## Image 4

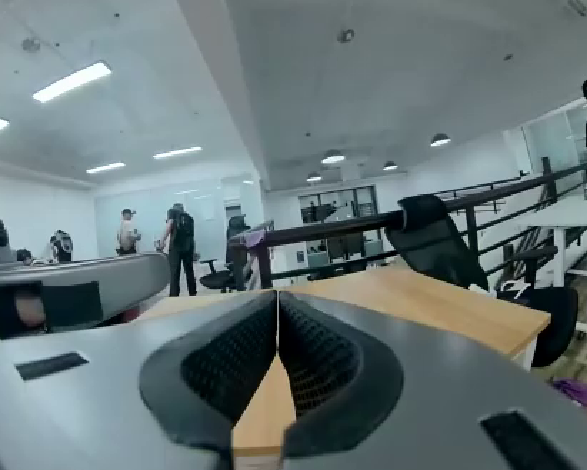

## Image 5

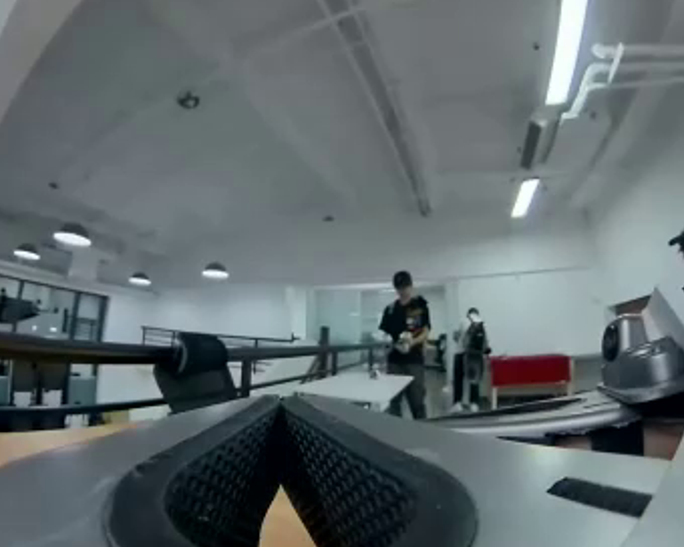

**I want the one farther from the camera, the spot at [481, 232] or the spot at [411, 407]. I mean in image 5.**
The spot at [481, 232].

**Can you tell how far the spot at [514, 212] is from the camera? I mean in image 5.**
4.40 metres.

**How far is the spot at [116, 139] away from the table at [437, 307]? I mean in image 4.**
5.80 metres.

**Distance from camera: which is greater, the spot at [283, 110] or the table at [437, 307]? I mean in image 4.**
The spot at [283, 110].

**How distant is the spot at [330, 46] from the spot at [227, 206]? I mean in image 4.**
4.18 metres.

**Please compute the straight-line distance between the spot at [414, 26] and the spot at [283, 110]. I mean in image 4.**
2.66 metres.

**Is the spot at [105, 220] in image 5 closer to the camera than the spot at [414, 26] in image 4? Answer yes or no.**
No.

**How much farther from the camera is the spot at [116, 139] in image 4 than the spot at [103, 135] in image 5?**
1.03 metres.

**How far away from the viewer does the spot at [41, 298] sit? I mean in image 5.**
3.98 metres.

